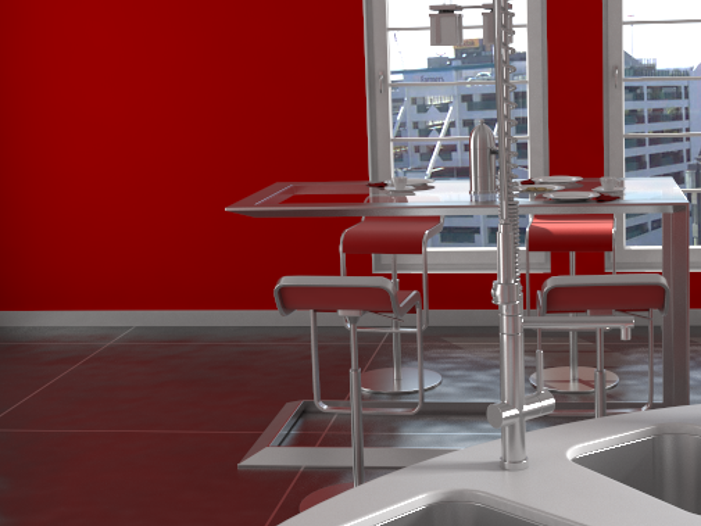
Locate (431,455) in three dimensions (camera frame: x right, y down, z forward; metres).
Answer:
(0.31, 0.73, 4.71)

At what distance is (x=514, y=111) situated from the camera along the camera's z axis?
677 centimetres

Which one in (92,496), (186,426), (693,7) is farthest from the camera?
(693,7)

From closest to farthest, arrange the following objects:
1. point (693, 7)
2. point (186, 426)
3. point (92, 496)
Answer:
point (92, 496) → point (186, 426) → point (693, 7)

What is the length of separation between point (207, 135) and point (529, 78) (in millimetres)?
1835

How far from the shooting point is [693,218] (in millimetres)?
6704

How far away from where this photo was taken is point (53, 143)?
716 cm

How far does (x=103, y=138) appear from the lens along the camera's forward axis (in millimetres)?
7101

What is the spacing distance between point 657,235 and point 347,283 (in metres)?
3.31

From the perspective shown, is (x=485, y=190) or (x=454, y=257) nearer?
(x=485, y=190)

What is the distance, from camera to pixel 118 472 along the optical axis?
15.8 ft

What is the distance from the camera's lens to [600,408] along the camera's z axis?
13.4 ft

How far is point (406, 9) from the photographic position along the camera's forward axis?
22.2ft

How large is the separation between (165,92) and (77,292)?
1.29 meters

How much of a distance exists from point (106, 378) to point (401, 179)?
82.2 inches

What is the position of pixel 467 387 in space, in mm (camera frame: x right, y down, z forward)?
(541, 576, 5700)

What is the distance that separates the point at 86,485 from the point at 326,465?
886 millimetres

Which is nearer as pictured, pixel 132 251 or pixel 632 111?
pixel 632 111

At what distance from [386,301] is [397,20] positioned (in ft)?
10.5

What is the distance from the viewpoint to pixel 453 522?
202 centimetres

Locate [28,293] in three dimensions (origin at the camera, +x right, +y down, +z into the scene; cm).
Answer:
(-187, 17, 736)

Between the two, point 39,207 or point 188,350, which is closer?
point 188,350

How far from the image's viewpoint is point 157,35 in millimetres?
6935
